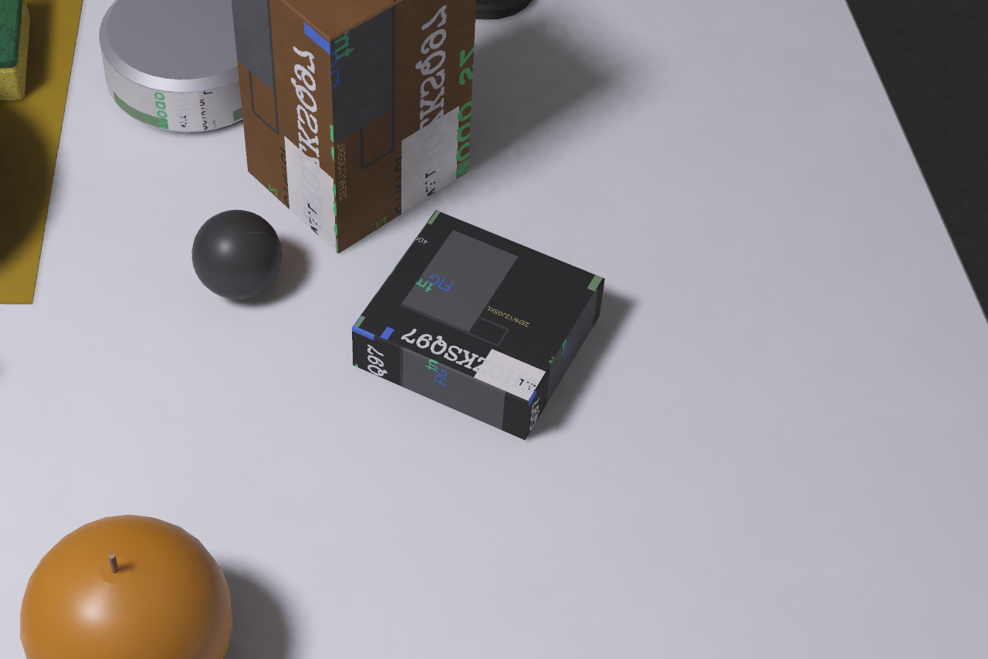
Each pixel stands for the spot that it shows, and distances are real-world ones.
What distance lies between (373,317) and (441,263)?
0.042 meters

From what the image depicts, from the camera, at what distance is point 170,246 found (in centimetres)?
79.5

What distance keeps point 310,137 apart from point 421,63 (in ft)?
0.190

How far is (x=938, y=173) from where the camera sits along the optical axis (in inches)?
77.22

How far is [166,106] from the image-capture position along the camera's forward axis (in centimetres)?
82.1

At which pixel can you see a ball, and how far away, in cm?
(236, 254), 74.8 cm

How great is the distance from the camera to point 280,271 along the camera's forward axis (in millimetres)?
789

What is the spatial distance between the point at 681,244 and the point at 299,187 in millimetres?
180

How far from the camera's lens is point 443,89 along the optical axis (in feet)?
2.532

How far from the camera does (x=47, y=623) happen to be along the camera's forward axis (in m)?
0.606

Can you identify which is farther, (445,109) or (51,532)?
(445,109)

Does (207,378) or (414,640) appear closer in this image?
(414,640)

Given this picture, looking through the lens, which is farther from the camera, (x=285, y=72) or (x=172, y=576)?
(x=285, y=72)

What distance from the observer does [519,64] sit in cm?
88.0

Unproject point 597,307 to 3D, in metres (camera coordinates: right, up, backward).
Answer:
(0.046, 0.010, -0.769)

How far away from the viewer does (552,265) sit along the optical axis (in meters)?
0.761

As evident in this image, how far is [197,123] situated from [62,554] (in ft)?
0.912

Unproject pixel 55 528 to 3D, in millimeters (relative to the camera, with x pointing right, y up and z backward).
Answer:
(-178, -81, -700)
